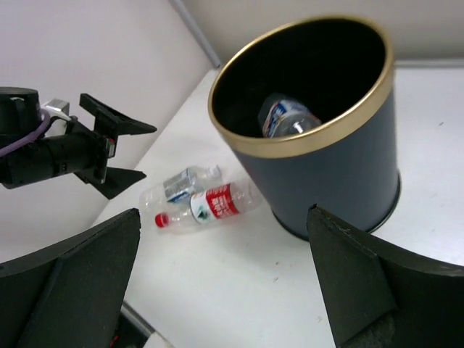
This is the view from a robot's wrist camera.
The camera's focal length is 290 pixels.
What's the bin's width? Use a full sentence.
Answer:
To fit around the bin, the fingers should spread 195 mm.
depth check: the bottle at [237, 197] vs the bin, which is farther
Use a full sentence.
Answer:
Given the bottle at [237, 197] and the bin, the farther one from the lens is the bottle.
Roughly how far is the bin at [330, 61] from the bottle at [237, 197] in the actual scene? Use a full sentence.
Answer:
The distance from the bin at [330, 61] to the bottle at [237, 197] is 274 mm.
